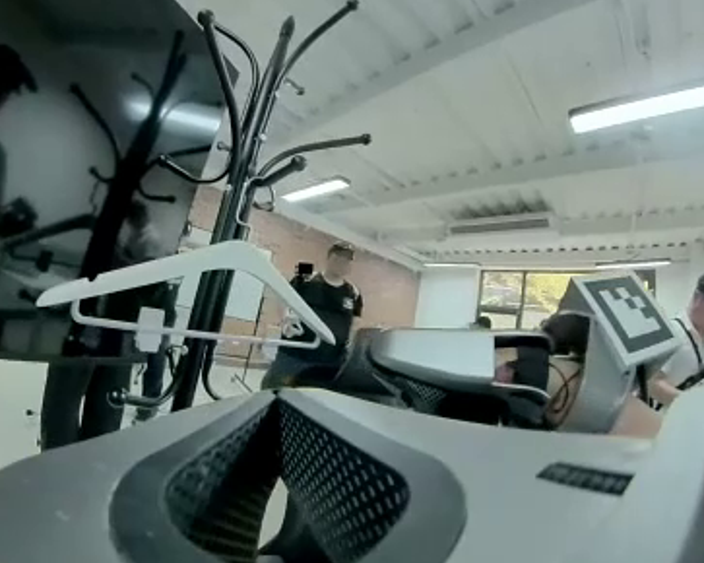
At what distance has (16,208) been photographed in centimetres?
22.1

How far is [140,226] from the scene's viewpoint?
43.5 centimetres

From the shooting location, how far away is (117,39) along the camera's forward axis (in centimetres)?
27.5

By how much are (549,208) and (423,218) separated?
6.283 feet

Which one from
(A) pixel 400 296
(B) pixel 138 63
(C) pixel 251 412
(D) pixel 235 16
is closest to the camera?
(C) pixel 251 412

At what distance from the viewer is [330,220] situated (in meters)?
5.174

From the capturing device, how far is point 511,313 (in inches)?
216.94

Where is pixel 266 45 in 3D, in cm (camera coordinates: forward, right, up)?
(168.3, -55.5, 174.0)

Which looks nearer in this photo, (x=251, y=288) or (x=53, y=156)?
(x=53, y=156)

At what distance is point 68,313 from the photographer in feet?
1.089

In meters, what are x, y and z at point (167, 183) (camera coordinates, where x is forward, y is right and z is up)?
(0.472, -0.353, 0.187)

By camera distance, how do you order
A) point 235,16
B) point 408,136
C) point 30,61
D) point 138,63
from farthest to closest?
point 408,136 > point 235,16 > point 138,63 > point 30,61

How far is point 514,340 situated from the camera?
0.532 feet

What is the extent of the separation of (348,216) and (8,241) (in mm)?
4974

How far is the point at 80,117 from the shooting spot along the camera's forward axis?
27.1 cm

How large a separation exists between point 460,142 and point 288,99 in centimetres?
175.7

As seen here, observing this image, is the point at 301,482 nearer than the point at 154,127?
Yes

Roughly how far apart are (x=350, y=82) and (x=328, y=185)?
1265 millimetres

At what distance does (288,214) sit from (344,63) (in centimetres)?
288.9

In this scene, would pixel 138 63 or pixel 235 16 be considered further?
pixel 235 16

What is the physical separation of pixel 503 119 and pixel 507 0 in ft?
3.853

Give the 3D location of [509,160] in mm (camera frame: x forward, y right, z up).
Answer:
(2924, 1733, 1229)

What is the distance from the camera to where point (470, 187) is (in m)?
3.359
